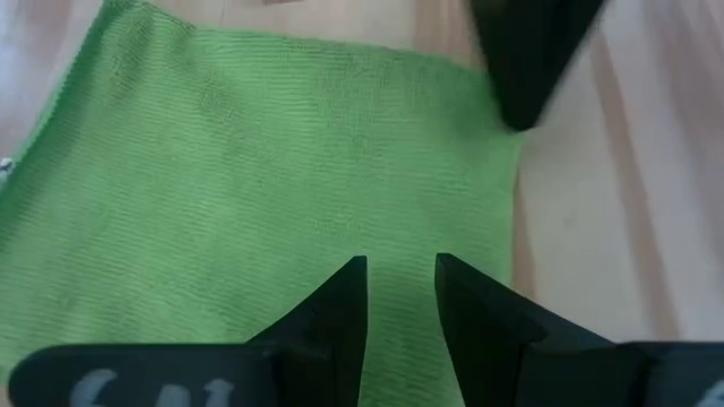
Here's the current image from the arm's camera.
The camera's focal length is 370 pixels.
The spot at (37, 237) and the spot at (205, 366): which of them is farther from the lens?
the spot at (37, 237)
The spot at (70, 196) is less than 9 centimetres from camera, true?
no
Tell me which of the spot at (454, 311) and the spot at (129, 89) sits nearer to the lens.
the spot at (454, 311)
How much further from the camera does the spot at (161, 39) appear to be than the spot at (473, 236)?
3.8 centimetres
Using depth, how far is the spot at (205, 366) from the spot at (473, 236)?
11.9 centimetres
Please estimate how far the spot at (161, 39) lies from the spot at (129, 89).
3.0 centimetres
